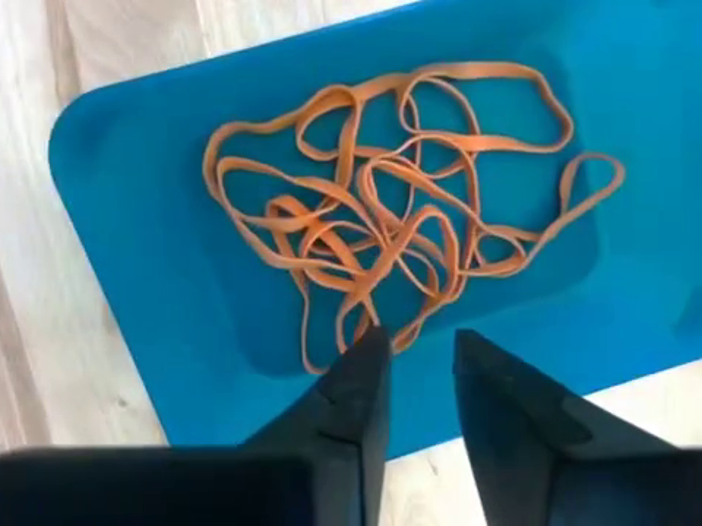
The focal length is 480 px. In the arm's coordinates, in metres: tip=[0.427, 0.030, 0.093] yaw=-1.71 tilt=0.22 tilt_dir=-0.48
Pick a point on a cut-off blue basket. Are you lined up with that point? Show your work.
Cut-off blue basket: at (622, 306)
Where the gripper would land: (388, 275)
Gap right in the picture ~ 0.091 m
Gap up in the picture ~ -0.009 m
Picture right, in the arm's axes = (cos(yaw), sin(yaw)) = (cos(-1.71), sin(-1.71)) = (-0.139, -0.990)
Picture up, in the arm's axes = (-sin(yaw), cos(yaw)) = (0.990, -0.139)
Move = gap right * picture right + gap up * picture up = 0.091 * (-0.139, -0.990) + (-0.009) * (0.990, -0.139) = (-0.022, -0.089) m
New position = tip + move = (0.427, 0.030) + (-0.022, -0.089) = (0.405, -0.059) m
Distance to move = sqrt((-0.022)**2 + (-0.089)**2) = 0.092 m
Lined up (within 0.02 m)? 0.092 >= 0.02, so no
